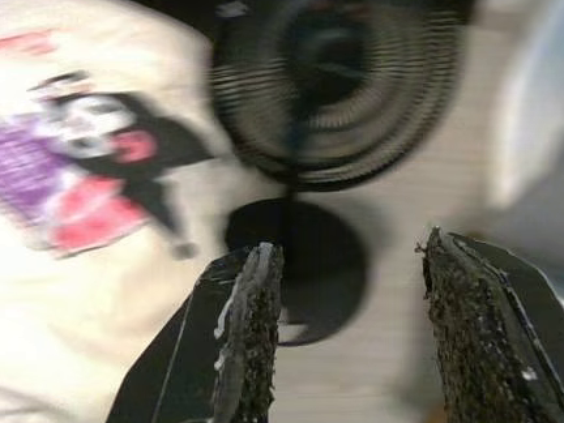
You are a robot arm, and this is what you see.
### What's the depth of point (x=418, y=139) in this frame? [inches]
28.7

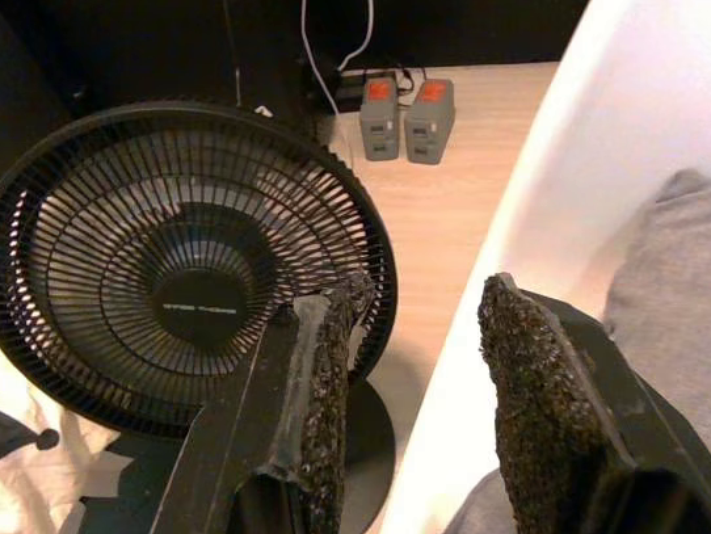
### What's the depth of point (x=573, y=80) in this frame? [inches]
11.8

